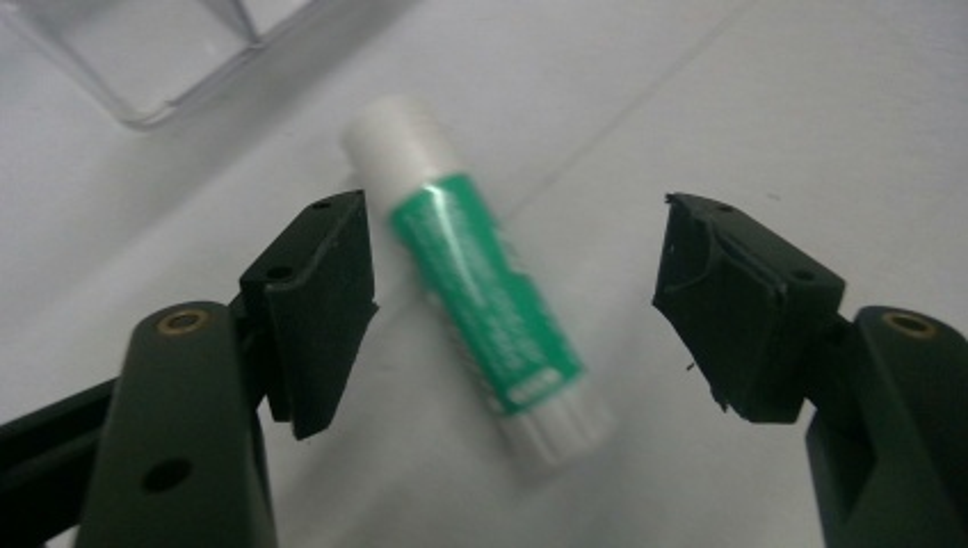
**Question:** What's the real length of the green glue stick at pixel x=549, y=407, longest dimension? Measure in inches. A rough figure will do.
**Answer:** around 4 in

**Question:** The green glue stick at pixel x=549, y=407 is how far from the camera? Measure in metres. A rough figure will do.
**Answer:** around 0.11 m

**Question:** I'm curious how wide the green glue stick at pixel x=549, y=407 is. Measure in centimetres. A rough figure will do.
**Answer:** around 2 cm

